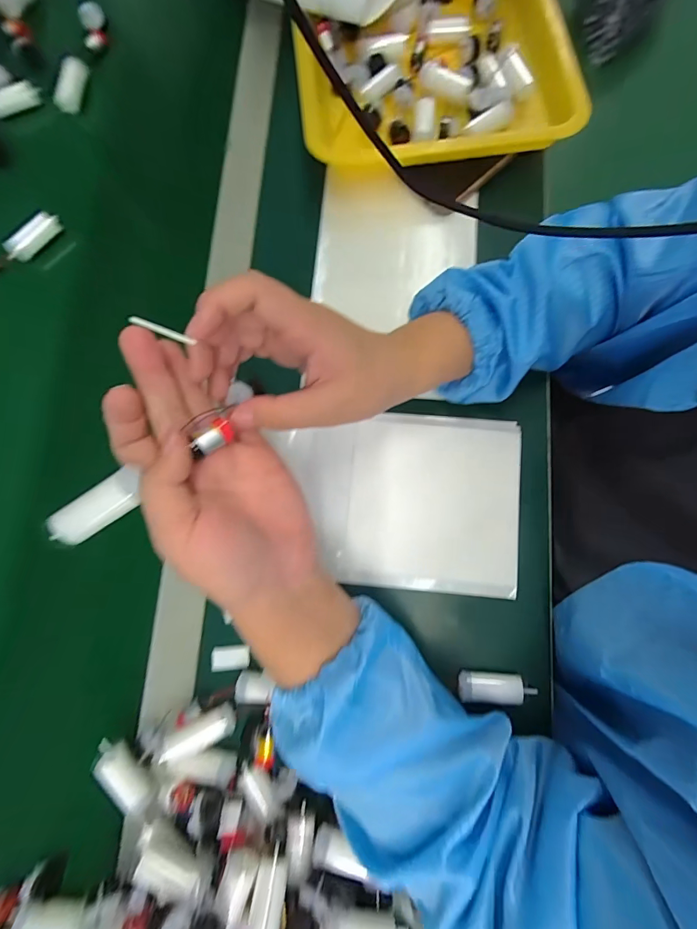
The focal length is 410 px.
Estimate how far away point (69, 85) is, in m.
0.435
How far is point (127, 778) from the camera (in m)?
0.294
